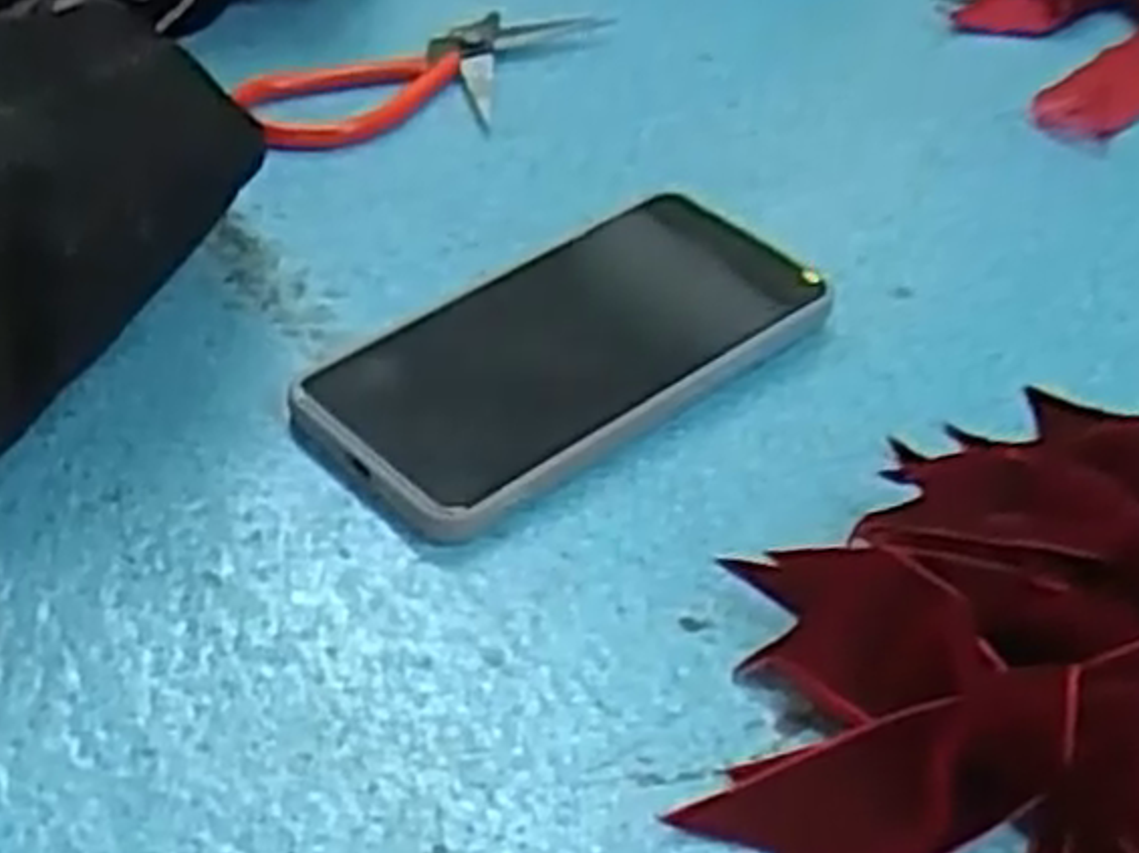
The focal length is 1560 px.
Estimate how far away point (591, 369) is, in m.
0.467
